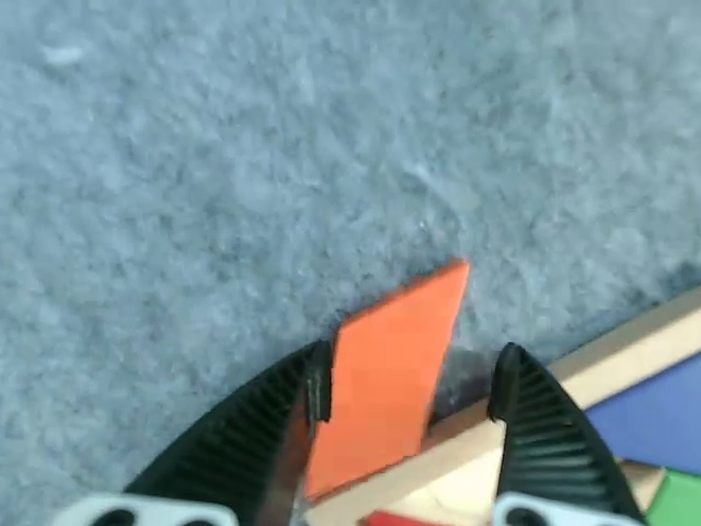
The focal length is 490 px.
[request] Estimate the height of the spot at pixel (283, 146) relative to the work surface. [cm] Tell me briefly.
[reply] Relative to the work surface, the height of the spot at pixel (283, 146) is 0.0 cm.
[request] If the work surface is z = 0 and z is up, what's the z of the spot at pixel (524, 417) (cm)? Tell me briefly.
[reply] Measured up from the work surface, the spot at pixel (524, 417) is at 2.9 cm.
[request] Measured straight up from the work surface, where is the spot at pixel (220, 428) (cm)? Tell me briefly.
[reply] The spot at pixel (220, 428) is 3.4 cm above the work surface.
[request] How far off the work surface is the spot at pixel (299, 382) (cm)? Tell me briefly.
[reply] Measured up from the work surface, the spot at pixel (299, 382) is at 1.8 cm.
